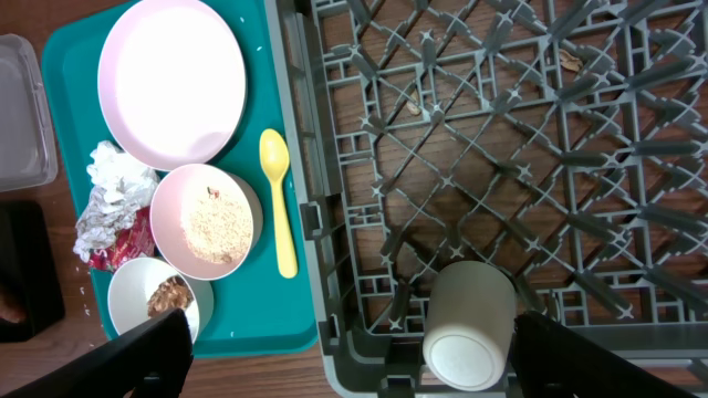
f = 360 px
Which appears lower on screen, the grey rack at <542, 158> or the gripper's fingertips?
the gripper's fingertips
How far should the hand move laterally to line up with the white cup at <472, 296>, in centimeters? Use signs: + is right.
+9.3
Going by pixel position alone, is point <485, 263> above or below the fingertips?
above
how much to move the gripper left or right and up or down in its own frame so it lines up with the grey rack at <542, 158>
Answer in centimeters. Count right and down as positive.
[+16.8, +2.9]
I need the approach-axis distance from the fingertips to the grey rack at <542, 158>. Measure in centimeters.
23.2
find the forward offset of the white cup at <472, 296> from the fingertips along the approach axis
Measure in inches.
5.8
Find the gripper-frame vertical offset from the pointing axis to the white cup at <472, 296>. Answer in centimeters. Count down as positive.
+11.2
